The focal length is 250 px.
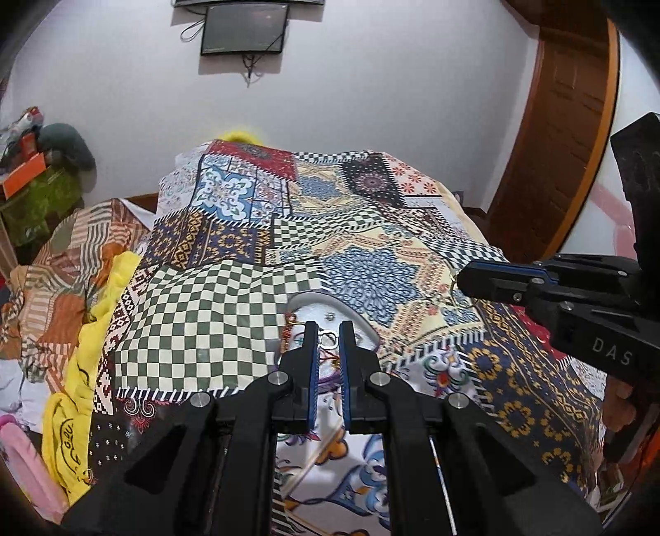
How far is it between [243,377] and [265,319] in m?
0.073

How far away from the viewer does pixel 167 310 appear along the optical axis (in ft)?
0.780

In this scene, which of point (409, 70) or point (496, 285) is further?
point (409, 70)

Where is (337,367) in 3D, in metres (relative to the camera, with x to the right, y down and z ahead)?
(0.006, 0.090, 0.212)

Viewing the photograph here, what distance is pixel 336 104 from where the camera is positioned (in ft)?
3.862

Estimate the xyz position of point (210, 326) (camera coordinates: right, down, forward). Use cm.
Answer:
(-12.4, 6.2, 23.4)

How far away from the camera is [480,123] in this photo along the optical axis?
1.438 meters

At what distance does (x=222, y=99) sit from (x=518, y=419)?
1471 millimetres

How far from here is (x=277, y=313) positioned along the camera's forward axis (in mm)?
274

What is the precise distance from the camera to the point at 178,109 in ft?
3.051

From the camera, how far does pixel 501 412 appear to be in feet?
0.537

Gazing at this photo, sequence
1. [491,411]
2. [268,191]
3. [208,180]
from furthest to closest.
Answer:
1. [268,191]
2. [208,180]
3. [491,411]

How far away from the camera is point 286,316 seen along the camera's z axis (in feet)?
0.762

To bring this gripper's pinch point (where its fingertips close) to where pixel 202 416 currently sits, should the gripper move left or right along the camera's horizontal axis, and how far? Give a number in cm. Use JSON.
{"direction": "left", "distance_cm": 3.8}

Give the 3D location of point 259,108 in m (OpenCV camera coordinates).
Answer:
(-0.364, -0.807, 1.082)

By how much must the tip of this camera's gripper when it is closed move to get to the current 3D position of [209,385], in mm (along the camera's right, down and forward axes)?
(-113, 77, 68)

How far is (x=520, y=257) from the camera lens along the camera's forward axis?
5.234 feet

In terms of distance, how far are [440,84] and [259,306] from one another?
1.691m

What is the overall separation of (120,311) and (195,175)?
1.042ft

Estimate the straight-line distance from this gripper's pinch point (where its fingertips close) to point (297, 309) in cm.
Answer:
13.2

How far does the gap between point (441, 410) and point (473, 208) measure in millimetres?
2431

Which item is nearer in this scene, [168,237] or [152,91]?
[168,237]

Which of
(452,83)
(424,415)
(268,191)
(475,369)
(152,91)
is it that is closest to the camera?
(424,415)

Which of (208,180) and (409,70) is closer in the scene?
(208,180)

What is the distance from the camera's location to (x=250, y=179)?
49.9 cm

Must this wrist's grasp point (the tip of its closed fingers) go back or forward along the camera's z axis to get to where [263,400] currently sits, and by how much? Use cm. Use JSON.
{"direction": "back", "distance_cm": 6.2}

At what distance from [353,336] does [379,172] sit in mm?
692
